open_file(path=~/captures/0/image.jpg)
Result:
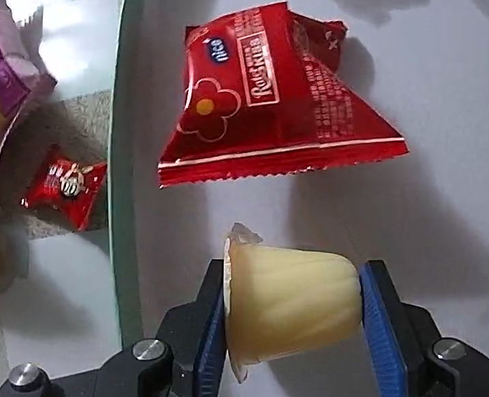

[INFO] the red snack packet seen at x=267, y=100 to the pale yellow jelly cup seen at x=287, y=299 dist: 5.8 cm
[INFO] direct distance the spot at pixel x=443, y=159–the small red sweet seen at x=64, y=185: 15.3 cm
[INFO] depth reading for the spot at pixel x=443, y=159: 16.1 cm
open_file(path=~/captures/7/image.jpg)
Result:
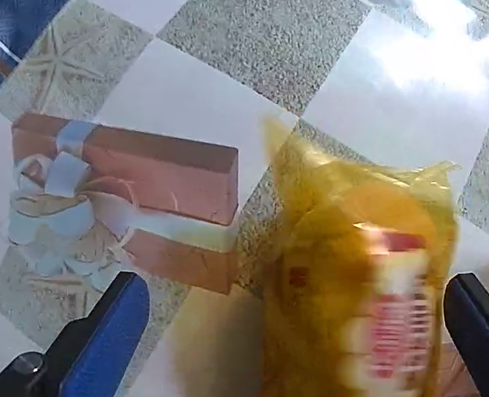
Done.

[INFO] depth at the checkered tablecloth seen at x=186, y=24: 15.6 cm
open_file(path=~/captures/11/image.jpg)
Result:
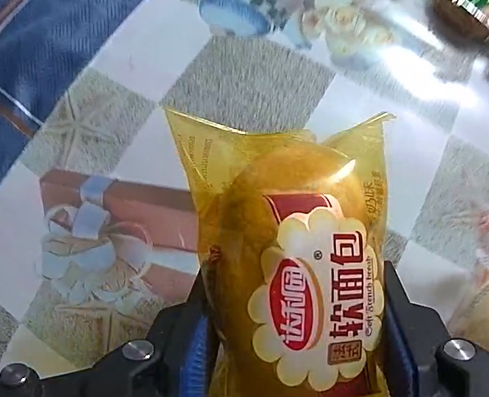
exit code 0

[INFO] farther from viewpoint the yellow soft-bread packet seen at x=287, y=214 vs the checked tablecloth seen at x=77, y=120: the checked tablecloth
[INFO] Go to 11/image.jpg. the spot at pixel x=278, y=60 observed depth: 20.3 cm
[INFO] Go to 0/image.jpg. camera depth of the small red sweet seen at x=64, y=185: 14.9 cm
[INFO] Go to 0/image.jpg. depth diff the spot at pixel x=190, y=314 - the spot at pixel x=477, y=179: -6.5 cm
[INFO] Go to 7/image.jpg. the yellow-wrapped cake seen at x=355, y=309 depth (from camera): 9.4 cm
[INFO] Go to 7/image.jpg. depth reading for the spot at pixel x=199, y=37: 15.5 cm
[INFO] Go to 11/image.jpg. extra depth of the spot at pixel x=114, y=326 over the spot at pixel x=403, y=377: 9.2 cm
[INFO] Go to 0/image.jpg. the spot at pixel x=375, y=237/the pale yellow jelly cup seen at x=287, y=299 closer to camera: the pale yellow jelly cup seen at x=287, y=299
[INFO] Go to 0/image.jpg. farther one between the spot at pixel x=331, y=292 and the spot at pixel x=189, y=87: the spot at pixel x=189, y=87
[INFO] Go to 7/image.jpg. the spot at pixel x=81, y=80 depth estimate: 15.3 cm
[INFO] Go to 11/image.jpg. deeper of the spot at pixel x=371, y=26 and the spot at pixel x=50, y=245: the spot at pixel x=371, y=26
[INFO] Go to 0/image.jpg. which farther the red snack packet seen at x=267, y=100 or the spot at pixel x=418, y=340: the red snack packet seen at x=267, y=100
